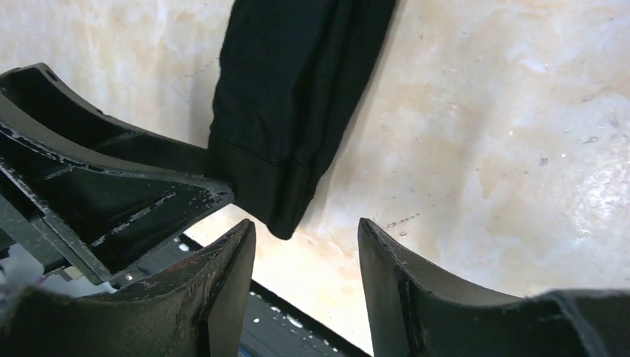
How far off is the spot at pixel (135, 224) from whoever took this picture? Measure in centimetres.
17.5 centimetres.

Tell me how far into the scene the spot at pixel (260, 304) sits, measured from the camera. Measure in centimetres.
25.8 centimetres.

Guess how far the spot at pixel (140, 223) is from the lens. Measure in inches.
6.9 inches.

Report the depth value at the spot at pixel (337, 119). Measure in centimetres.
18.0 centimetres.

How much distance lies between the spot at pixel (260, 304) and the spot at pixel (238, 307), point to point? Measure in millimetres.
158 millimetres.

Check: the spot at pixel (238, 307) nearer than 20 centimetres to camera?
Yes.

